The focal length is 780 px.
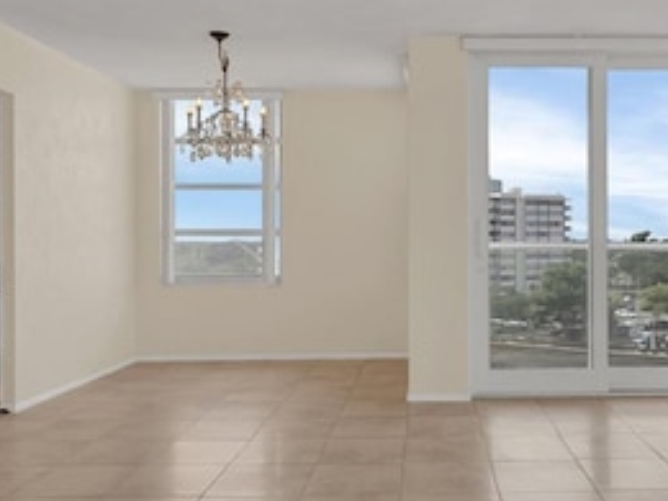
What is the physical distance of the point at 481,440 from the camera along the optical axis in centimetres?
449

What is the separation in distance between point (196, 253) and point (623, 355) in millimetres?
4233

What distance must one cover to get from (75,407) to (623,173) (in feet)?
14.0

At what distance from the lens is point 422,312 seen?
18.3 feet

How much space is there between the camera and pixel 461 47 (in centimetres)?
546

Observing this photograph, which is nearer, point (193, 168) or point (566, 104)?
point (566, 104)

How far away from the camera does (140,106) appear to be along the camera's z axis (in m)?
7.79

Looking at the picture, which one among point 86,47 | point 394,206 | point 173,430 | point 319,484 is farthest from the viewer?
point 394,206

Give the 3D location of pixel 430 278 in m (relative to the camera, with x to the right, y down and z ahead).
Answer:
(0.71, 0.20, 5.55)

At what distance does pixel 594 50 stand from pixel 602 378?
7.89ft

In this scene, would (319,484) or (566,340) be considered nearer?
(319,484)

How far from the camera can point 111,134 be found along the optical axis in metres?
7.29

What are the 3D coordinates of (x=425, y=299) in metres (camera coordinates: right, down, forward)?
(0.68, 0.35, 5.57)

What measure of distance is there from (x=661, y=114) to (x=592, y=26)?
2.98ft

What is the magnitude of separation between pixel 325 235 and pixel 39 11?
11.0 feet

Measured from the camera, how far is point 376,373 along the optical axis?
685 cm

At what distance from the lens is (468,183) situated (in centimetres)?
553

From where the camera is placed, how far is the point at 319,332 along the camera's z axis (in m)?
7.69

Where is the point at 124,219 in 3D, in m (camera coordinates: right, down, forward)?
(-1.88, -0.29, 7.57)

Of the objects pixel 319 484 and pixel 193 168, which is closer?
pixel 319 484

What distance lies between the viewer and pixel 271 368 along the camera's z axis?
728 centimetres

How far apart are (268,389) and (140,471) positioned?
216cm

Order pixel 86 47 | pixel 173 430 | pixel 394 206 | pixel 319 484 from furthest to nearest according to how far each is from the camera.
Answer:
pixel 394 206 → pixel 86 47 → pixel 173 430 → pixel 319 484
